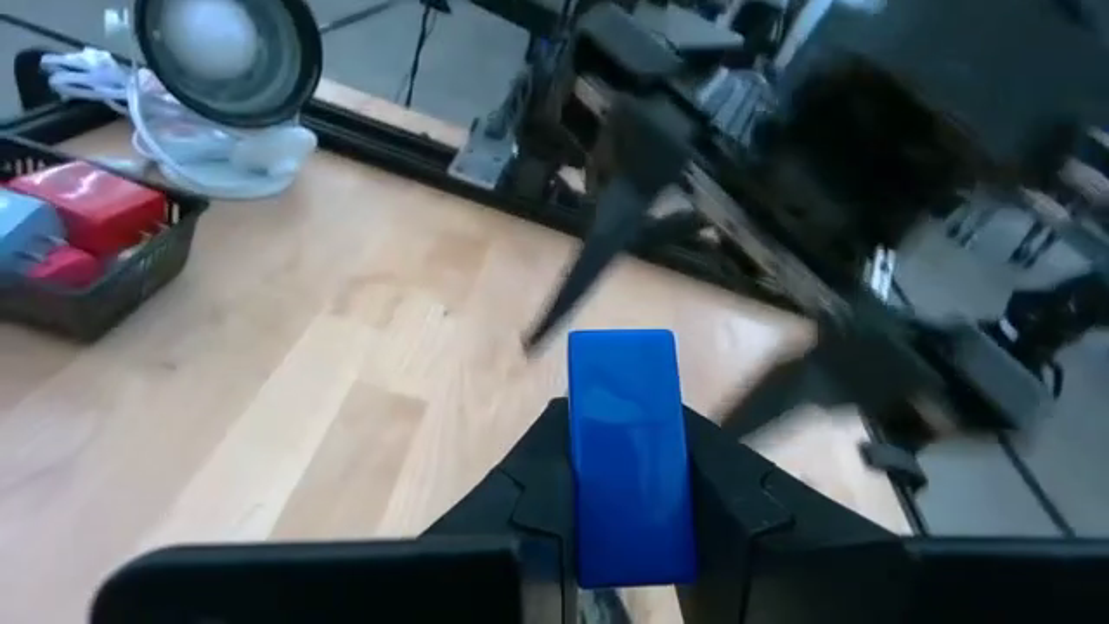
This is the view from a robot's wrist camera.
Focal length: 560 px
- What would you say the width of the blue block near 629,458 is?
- 17 millimeters
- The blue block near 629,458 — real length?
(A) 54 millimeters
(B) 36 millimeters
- B
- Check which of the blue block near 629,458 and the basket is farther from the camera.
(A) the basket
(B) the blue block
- A
